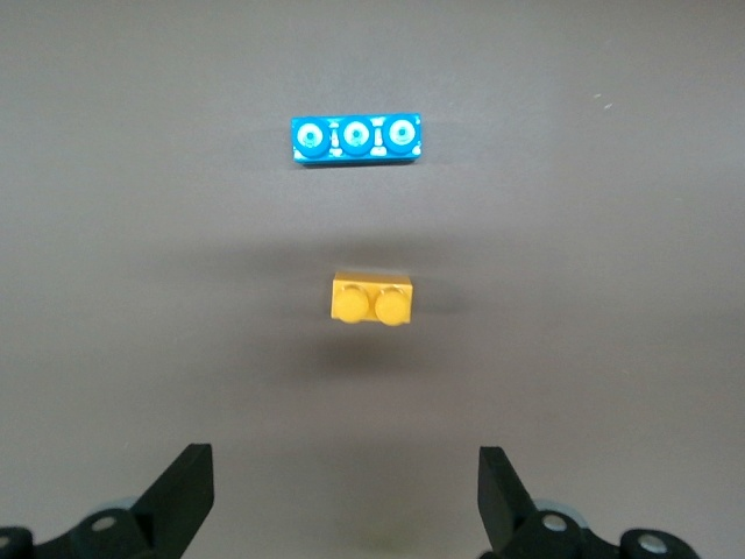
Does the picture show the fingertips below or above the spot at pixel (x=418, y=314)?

below

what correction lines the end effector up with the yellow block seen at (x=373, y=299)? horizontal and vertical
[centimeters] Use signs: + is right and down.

(+0.8, -3.4)

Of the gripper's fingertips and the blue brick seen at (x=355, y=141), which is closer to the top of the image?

the blue brick seen at (x=355, y=141)

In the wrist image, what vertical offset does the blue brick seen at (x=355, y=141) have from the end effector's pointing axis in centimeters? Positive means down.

-14.7

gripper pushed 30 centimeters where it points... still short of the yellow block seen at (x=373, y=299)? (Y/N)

N

